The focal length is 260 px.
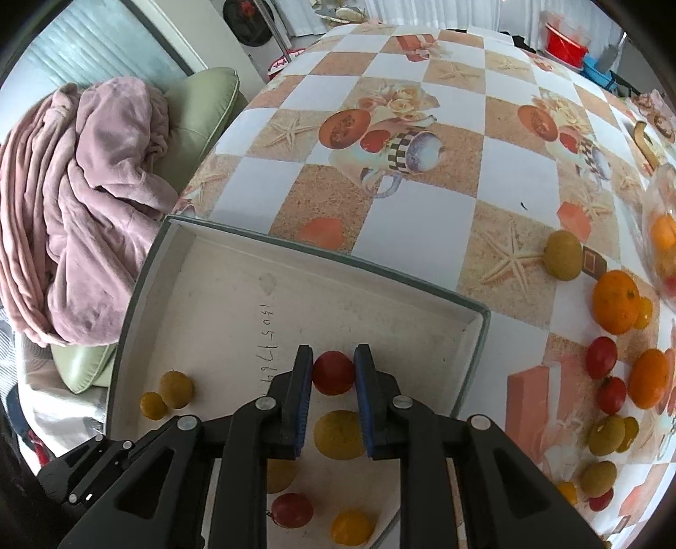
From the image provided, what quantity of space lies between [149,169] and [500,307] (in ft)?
2.132

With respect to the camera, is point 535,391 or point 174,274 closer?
point 535,391

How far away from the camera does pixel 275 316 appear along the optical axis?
0.147 m

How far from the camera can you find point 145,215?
369 millimetres

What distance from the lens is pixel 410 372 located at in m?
0.120

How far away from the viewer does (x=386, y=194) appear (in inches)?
6.10

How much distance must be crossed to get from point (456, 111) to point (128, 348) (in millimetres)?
322

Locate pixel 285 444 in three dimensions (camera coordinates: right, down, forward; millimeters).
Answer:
(-13, 44, 63)

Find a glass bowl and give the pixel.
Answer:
(661, 237)

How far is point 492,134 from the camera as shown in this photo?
0.145 metres

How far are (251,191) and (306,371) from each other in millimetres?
148

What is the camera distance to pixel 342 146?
0.176m

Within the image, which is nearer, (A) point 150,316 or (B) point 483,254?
(B) point 483,254

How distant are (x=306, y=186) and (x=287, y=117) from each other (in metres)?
0.093

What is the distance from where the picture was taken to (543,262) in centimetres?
11.5

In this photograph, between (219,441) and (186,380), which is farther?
(186,380)

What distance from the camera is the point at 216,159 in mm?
208

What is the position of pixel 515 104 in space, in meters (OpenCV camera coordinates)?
(0.167, -0.167, 0.145)
